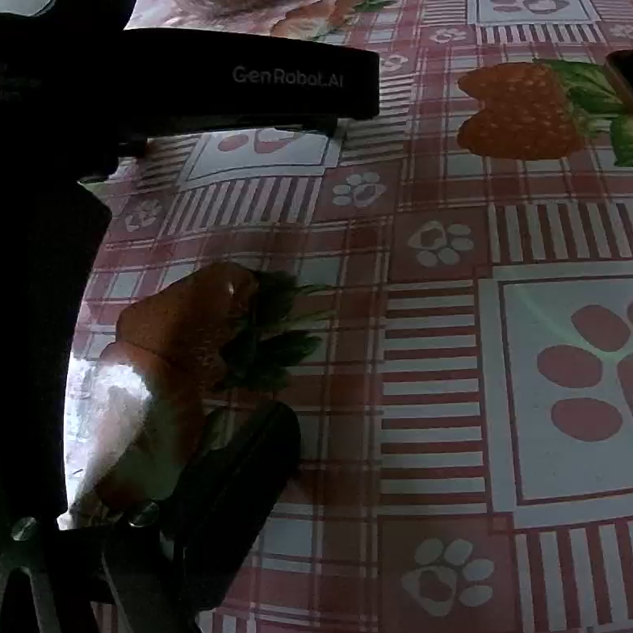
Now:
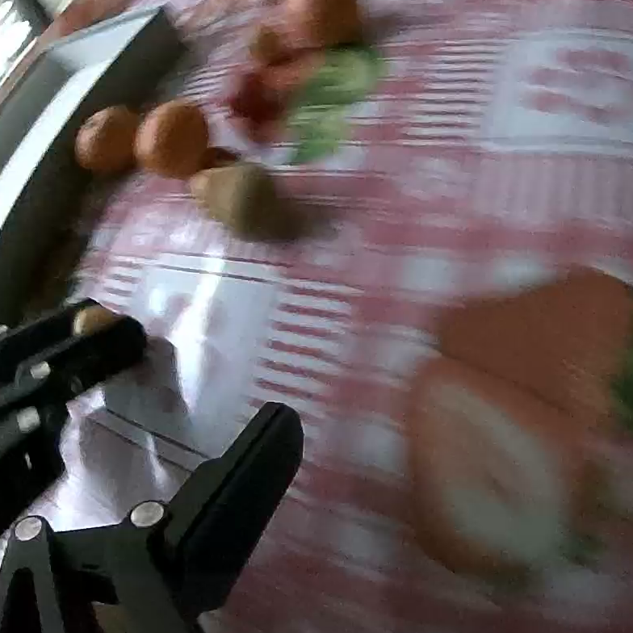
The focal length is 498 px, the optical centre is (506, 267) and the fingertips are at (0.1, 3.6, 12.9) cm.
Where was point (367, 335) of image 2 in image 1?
[81, 334]
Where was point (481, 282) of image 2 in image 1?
[154, 284]
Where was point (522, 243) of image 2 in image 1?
[185, 252]
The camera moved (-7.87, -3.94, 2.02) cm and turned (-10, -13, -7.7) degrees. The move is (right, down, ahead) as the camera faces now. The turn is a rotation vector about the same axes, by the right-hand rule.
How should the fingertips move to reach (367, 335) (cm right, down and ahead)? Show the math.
Same point in image 1: (81, 334)
Lens distortion: large, but it has little effect on this depth
With the camera's turn undone = (81, 334) rotated by (10, 13, 7.7) degrees = (248, 201)
Shift in y = 201 − 335 = -134 px
Pixels from centre = 201 − 267 = -66 px
Depth = (focal length × move down − pixels from centre × move ahead) ÷ shift = (498 × (-3.94) − (-66) × 2.02) ÷ (-134) = (-1962.12 − (-133.32)) ÷ (-134) = -1828.8 ÷ (-134) = 13.6 cm
Right of the camera ≈ -4.0 cm
Down from the camera ≈ 1.9 cm
Offset = (right, down, depth) − fingertips = (-4.0, 1.9, 13.6) − (0.1, 3.6, 12.9) = (-4.1, -1.7, 0.7) cm
Between the fingers? maybe
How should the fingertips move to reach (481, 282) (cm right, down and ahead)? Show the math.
Same point in image 1: (154, 284)
Lens distortion: too large to triangulate
Depth ≈ 14.3 cm
Right of the camera = (x − centre x) × depth ÷ focal length = (481 − 506) × 14.3 ÷ 498 = -0.7 cm
Down from the camera = (y − centre y) × depth ÷ focal length = (282 − 267) × 14.3 ÷ 498 = 0.4 cm
Offset = (right, down, depth) − fingertips = (-0.7, 0.4, 14.3) − (0.1, 3.6, 12.9) = (-0.8, -3.2, 1.4) cm
Between the fingers? no
